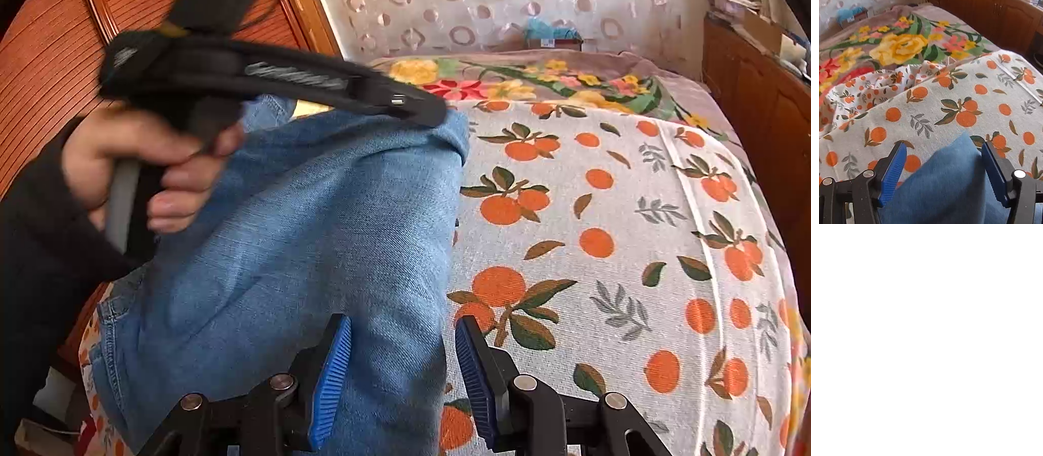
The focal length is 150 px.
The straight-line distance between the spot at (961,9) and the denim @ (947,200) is 1648 mm.
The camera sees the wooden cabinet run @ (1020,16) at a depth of 837 mm.
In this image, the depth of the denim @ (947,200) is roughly 93 mm.
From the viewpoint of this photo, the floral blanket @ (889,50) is 679 mm away.
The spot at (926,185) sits 99 mm from the camera.
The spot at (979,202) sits 93 mm from the camera.
